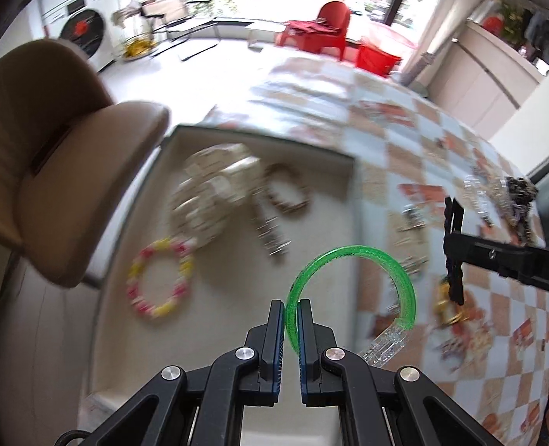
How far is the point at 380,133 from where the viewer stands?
325 millimetres

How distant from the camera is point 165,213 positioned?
0.739 ft

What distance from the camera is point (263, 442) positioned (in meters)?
0.131

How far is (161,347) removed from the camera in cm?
16.9

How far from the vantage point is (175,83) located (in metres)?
1.252

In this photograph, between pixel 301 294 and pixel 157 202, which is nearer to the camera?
pixel 301 294

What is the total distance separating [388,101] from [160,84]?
4.798 feet

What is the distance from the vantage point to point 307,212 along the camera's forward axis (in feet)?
0.794

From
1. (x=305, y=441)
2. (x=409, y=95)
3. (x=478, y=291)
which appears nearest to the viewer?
(x=305, y=441)

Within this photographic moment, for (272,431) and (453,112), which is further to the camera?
(453,112)

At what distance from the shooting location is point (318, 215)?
24.3 cm

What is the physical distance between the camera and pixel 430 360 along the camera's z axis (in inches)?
7.18

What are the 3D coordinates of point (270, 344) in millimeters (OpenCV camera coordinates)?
(-2, 46, 82)

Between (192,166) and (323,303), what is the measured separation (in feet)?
0.577

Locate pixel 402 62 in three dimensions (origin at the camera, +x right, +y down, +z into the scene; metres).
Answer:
(0.993, -1.349, 1.419)

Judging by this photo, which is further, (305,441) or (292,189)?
(292,189)

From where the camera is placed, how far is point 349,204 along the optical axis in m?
0.253

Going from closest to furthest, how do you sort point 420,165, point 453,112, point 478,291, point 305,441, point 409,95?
point 305,441
point 478,291
point 420,165
point 409,95
point 453,112

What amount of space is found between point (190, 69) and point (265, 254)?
1678mm

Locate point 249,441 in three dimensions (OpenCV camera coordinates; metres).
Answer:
(-0.024, 0.172, 0.130)

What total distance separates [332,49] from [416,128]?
1740mm

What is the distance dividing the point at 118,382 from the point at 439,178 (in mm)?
482

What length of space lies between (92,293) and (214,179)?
0.846 m
